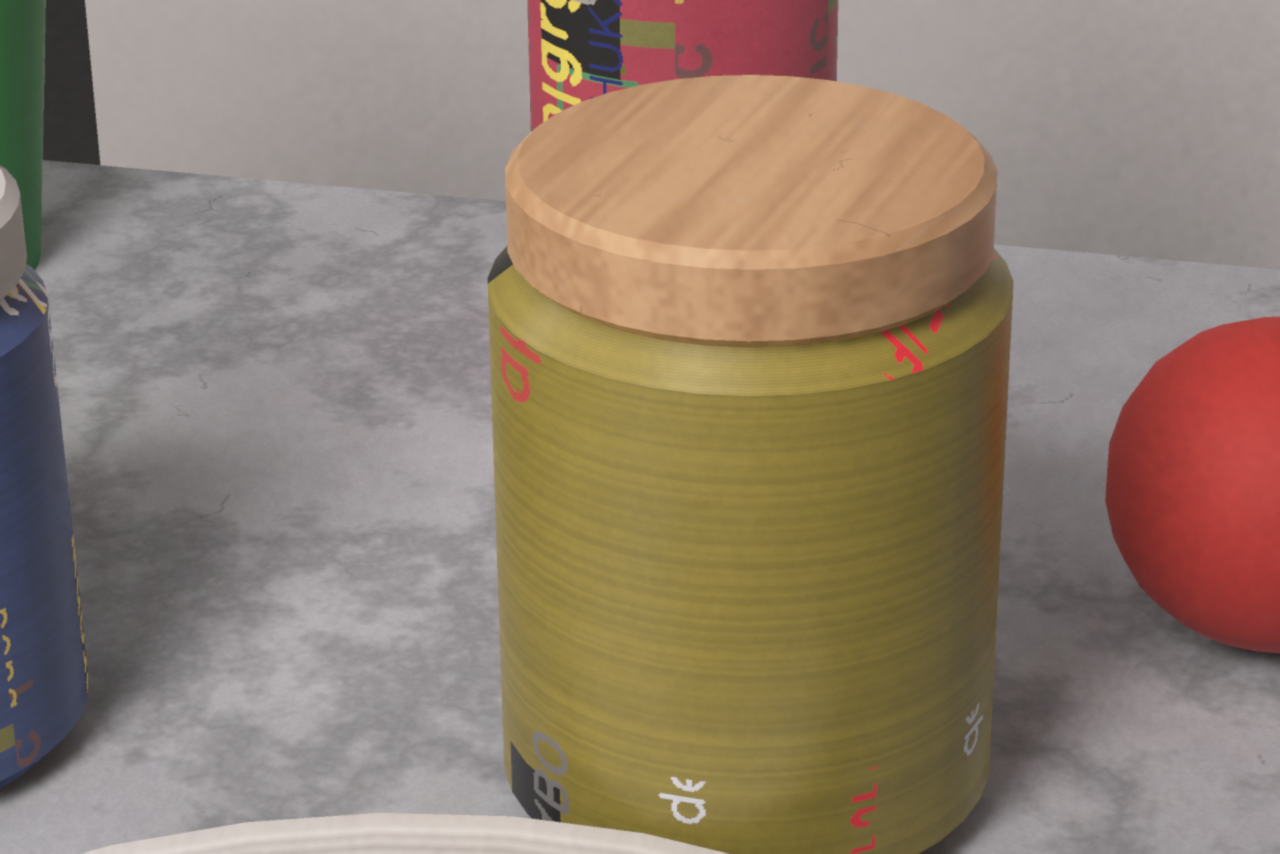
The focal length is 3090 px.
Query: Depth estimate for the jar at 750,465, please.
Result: Around 439mm.
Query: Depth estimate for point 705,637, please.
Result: Around 453mm.
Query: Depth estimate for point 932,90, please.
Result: Around 1036mm.
